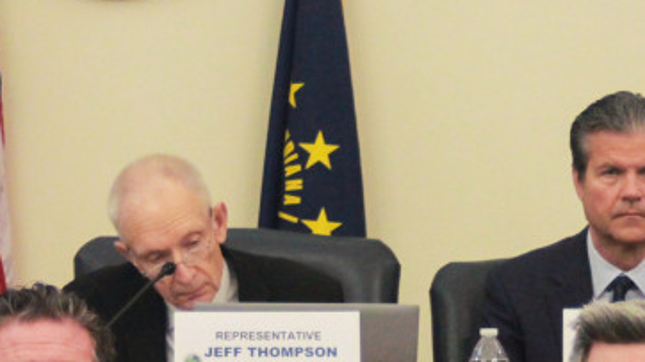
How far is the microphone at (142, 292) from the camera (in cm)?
420.7
